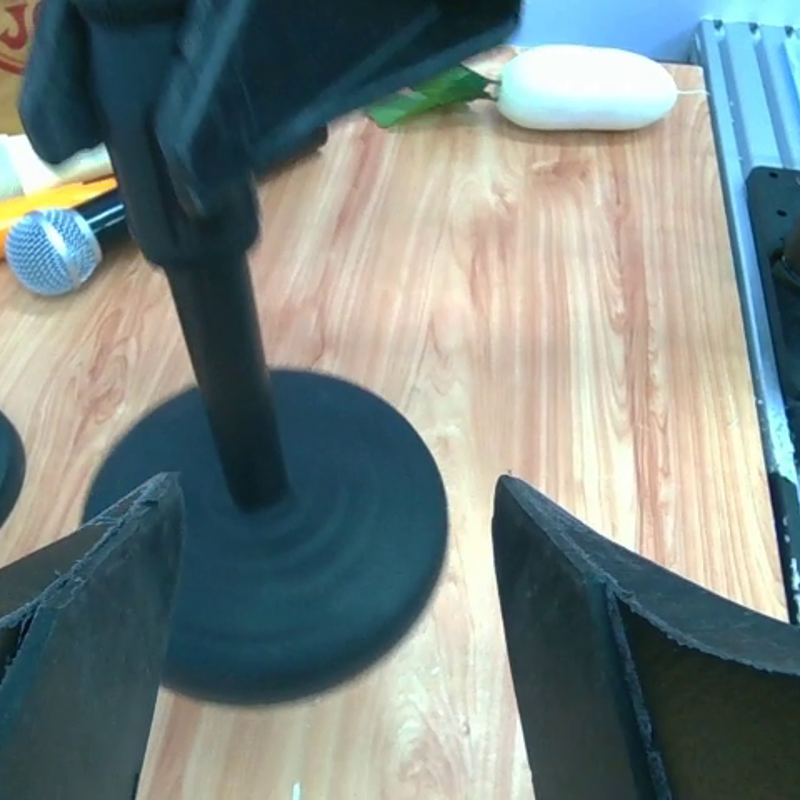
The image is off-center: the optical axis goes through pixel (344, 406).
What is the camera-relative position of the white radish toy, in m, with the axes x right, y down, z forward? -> (0.164, -0.228, 0.513)
